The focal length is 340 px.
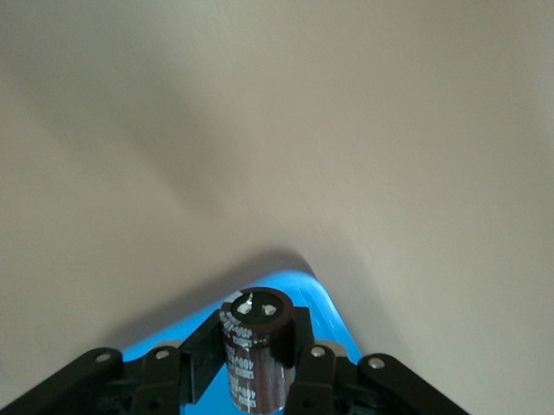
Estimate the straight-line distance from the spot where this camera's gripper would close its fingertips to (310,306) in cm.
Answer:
15.5

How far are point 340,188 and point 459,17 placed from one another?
0.550ft

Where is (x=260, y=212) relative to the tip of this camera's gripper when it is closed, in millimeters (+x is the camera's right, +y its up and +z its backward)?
(-7, 61, -135)

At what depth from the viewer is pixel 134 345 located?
0.323 m

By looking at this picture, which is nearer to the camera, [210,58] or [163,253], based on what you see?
[210,58]

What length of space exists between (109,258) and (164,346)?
21.0 cm

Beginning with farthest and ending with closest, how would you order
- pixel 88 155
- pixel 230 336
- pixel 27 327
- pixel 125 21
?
pixel 27 327 → pixel 88 155 → pixel 125 21 → pixel 230 336

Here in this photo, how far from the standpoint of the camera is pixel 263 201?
297 millimetres

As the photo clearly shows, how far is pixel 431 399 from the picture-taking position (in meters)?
0.092

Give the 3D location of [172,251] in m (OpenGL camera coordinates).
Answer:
(-0.097, -0.036, -0.303)

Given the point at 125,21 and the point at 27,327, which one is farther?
the point at 27,327

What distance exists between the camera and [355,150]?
0.955 ft

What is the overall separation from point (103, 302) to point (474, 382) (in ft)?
1.288

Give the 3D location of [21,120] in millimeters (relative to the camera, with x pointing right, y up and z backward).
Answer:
(-208, 73, -268)

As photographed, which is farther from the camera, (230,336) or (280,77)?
(280,77)

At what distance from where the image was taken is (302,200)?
299 mm

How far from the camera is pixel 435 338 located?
1.127 ft

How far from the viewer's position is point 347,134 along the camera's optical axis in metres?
0.287

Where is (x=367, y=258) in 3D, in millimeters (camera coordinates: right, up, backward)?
(83, -45, -317)

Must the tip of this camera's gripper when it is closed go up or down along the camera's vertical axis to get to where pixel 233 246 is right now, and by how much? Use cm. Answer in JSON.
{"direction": "up", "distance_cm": 3.0}

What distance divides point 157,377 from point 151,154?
0.219 m

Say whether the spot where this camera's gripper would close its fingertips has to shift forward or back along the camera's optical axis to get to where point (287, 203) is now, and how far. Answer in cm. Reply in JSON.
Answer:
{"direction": "forward", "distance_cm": 13.4}

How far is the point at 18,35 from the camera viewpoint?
0.833ft

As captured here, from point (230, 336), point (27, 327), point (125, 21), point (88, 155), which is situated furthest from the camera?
point (27, 327)

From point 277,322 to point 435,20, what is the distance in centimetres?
27.4

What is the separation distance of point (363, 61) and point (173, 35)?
0.153 metres

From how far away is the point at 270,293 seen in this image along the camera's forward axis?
0.145 metres
